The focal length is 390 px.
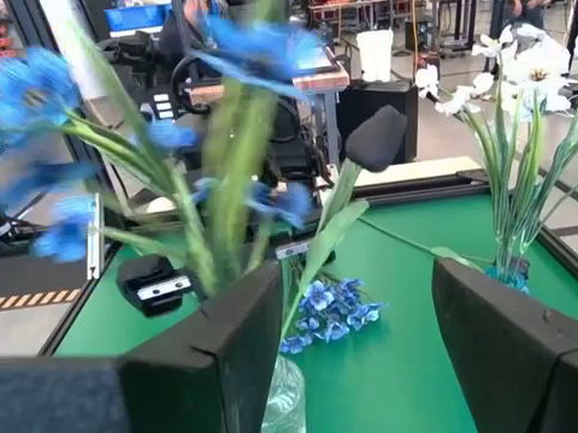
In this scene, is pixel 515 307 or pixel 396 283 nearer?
pixel 515 307

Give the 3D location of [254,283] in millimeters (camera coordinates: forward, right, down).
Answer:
(88, -7, 15)

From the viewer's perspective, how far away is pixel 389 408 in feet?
1.327

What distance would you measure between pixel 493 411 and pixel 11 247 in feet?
3.272

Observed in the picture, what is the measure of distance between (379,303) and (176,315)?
304 mm

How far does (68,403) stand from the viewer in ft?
0.121

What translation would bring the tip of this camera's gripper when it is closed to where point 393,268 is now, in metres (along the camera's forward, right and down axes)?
(0.497, 0.147, 0.064)

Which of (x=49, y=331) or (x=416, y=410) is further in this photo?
(x=49, y=331)

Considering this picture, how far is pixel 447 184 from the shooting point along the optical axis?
31.64 inches

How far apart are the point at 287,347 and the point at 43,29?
57.4 centimetres

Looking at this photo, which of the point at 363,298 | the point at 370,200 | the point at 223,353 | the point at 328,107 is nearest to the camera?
the point at 223,353

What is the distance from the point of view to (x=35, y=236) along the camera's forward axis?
0.895m

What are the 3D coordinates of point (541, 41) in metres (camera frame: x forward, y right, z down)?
(0.265, 0.181, -0.126)

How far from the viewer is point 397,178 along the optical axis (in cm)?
86.7

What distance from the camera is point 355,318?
50.3 cm

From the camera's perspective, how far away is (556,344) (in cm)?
5.8

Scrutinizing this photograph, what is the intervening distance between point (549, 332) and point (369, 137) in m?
0.220

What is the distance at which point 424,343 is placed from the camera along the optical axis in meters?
0.471

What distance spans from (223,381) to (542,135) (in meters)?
0.326

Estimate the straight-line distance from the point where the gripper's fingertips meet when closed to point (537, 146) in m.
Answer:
0.270

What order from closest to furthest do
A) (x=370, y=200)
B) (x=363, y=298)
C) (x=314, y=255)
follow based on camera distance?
1. (x=314, y=255)
2. (x=363, y=298)
3. (x=370, y=200)

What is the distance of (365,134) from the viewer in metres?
0.270

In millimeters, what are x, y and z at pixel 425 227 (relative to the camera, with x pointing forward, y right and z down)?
(690, 247, 20)

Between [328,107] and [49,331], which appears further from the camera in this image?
[328,107]

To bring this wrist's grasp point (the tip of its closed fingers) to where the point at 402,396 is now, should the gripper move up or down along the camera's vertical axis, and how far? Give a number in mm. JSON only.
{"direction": "down", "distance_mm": 176}

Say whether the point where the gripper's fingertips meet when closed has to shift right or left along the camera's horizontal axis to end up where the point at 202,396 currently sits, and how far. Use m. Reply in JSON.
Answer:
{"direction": "left", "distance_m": 0.029}

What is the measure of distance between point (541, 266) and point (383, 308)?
0.250 m
